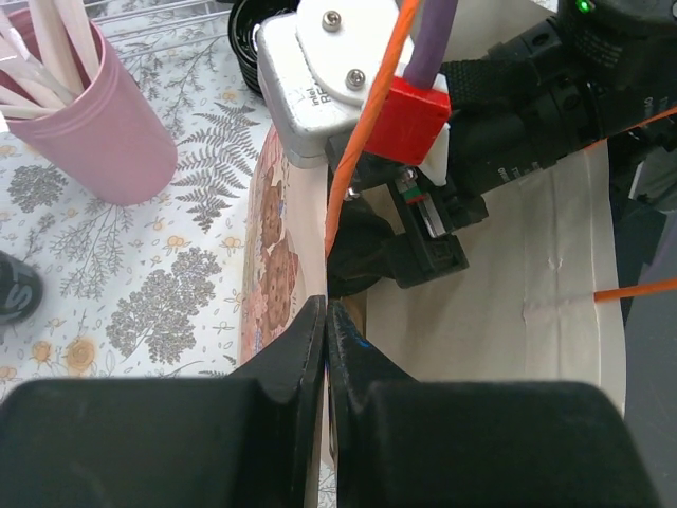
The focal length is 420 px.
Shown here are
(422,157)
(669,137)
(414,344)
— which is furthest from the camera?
(669,137)

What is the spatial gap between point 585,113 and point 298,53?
0.119 metres

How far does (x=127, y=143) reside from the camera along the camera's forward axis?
0.369 m

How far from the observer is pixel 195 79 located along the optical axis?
0.486 meters

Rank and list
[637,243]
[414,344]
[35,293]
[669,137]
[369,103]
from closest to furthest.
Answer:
1. [369,103]
2. [414,344]
3. [669,137]
4. [35,293]
5. [637,243]

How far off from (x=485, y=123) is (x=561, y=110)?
0.029 m

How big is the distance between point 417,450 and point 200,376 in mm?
426

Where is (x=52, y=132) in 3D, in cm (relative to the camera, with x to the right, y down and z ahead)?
(-21.3, -9.6, 31.4)

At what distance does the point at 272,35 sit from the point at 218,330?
32.9cm

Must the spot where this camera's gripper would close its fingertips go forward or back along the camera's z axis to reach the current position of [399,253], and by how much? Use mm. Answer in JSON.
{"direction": "forward", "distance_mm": 29}

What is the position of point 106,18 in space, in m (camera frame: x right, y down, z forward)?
(-0.276, -0.294, 0.505)

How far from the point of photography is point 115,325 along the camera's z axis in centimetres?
41.1

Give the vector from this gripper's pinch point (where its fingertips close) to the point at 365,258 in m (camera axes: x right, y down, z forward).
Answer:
(0.021, -0.017, 0.087)

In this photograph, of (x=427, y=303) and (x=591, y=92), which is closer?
(x=591, y=92)

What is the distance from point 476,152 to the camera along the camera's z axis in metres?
0.175

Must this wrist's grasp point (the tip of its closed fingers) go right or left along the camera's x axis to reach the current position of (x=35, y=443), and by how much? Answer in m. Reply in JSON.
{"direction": "left", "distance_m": 0.020}

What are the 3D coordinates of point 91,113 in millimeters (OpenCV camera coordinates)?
(-184, -111, 317)

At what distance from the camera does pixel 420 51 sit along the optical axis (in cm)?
11.2

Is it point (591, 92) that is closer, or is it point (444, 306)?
point (591, 92)

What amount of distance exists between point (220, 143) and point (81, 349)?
10.13 inches

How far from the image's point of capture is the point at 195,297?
419 millimetres

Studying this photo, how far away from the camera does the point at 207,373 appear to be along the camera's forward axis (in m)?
0.400

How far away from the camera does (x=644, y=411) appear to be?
0.397 metres

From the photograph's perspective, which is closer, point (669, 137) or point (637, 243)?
point (669, 137)

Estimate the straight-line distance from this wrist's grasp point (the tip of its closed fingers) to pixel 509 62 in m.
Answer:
0.123

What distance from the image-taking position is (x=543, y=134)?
17.0cm

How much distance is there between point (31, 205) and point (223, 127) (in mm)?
223
